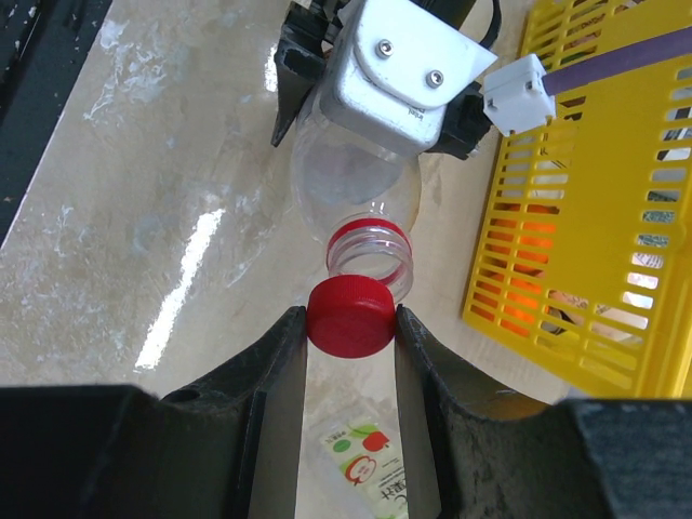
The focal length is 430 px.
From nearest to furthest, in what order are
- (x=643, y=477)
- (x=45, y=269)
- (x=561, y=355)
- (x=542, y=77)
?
1. (x=643, y=477)
2. (x=542, y=77)
3. (x=45, y=269)
4. (x=561, y=355)

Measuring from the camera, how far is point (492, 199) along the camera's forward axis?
19.01 inches

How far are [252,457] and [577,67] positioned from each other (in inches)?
5.51

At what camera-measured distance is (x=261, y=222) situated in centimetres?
37.5

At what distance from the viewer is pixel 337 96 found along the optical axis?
0.136 meters

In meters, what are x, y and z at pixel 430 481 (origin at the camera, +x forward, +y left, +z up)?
(0.078, -0.014, -0.040)

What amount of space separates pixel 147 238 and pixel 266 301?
0.371ft

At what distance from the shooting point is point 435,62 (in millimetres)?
141

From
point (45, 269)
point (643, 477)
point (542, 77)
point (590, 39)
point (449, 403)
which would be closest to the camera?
point (643, 477)

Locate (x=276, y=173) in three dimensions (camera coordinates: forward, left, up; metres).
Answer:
(0.375, 0.069, 0.081)

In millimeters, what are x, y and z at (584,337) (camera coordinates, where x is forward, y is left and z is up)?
(352, -191, -60)

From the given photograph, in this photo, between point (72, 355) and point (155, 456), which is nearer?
point (155, 456)

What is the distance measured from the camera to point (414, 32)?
0.138 m

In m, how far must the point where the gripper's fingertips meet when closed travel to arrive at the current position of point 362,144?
0.068

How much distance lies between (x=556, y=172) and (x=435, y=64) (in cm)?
31.4

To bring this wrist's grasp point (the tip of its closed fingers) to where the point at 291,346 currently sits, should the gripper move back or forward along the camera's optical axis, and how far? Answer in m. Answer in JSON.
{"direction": "back", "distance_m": 0.042}

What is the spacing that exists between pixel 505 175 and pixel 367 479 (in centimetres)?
33.9

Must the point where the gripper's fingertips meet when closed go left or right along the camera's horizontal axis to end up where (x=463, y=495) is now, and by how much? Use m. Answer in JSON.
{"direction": "right", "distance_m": 0.018}

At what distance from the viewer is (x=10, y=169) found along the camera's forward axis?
286 millimetres

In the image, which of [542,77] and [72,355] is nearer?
[542,77]

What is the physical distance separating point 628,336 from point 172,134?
385mm

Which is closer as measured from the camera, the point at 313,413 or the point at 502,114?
the point at 502,114

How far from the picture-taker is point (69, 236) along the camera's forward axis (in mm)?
308

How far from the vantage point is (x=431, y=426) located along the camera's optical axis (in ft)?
0.249

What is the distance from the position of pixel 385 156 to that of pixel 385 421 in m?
0.381

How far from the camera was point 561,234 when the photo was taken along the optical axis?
38.9 cm

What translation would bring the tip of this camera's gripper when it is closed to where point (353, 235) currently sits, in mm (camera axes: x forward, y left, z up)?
(6, -1, 29)
